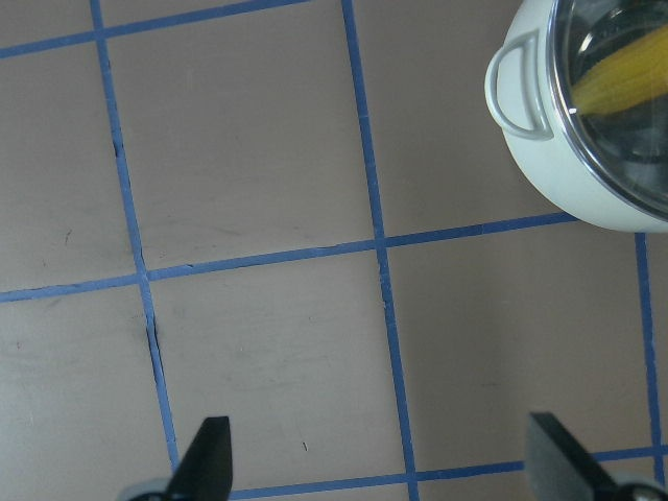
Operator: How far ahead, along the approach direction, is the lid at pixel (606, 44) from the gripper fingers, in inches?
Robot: 9.4in
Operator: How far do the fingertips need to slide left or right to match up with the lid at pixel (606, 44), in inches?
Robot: right 7.9in
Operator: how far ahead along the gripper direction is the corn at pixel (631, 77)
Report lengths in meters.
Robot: 0.211m
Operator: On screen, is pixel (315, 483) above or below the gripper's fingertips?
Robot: below
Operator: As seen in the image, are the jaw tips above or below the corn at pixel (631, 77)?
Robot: below
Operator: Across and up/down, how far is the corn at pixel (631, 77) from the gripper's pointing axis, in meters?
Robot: right 0.205m, up 0.165m
